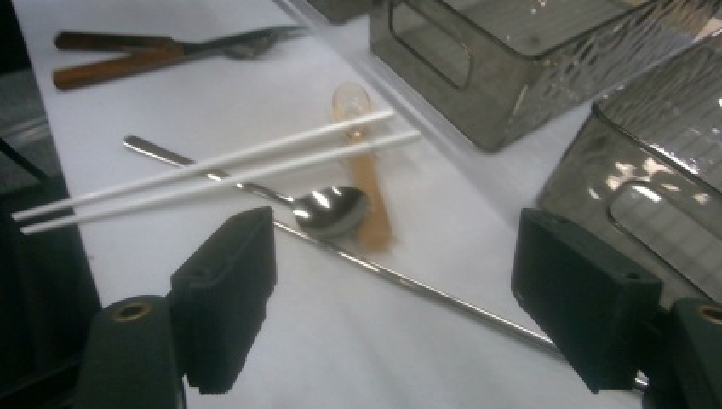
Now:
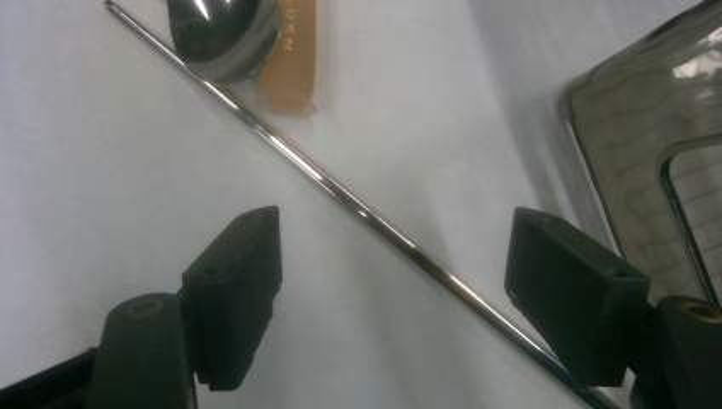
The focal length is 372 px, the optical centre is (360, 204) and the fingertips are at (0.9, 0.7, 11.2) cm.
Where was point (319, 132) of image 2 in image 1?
[398, 257]
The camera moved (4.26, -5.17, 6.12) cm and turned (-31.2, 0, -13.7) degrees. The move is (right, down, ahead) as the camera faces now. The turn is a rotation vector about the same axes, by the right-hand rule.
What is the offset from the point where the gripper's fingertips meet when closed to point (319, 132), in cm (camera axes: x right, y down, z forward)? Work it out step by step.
Same point in image 1: (398, 257)
Lens distortion: small
With the camera's turn undone = (398, 257) rotated by (31.2, 0, 13.7) degrees = (412, 56)
Parallax in x = 412 − 319 = 93 px
Pixels from centre = 412 − 360 = 52 px
Depth = (focal length × move right − pixels from centre × move ahead) ÷ parallax = (372 × 4.26 − 52 × 6.12) ÷ 93 = (1584.72 − 318.24) ÷ 93 = 1266.48 ÷ 93 = 13.6 cm
Right of the camera = (x − centre x) × depth ÷ focal length = (319 − 360) × 13.6 ÷ 372 = -1.5 cm
Down from the camera = (y − centre y) × depth ÷ focal length = (132 − 204) × 13.6 ÷ 372 = -2.6 cm
From the fingertips = (right, down, depth) − fingertips = (-1.5, -2.6, 13.6) − (0.9, 0.7, 11.2) = (-2.4, -3.3, 2.4) cm
Between the fingers? no
